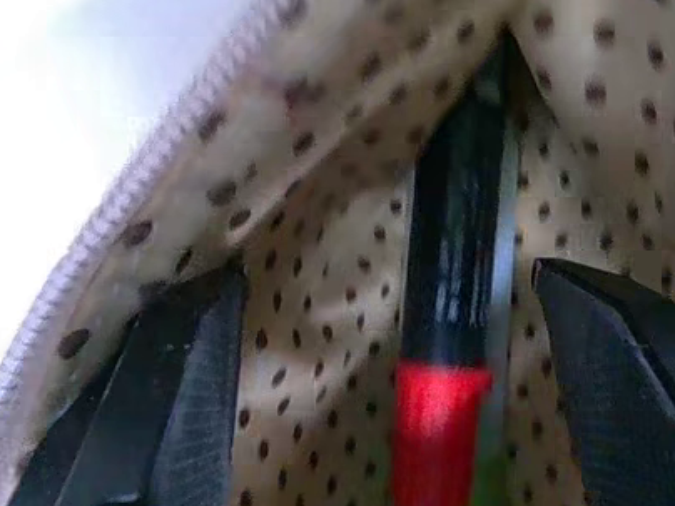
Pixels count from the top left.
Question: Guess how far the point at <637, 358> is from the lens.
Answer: The camera sees the point at <637, 358> at a depth of 6.9 centimeters.

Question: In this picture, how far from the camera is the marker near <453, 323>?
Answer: The estimated depth of the marker near <453, 323> from the camera is 11.4 centimeters.

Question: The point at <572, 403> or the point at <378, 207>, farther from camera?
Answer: Between the point at <572, 403> and the point at <378, 207>, the more distant from the lens is the point at <378, 207>.

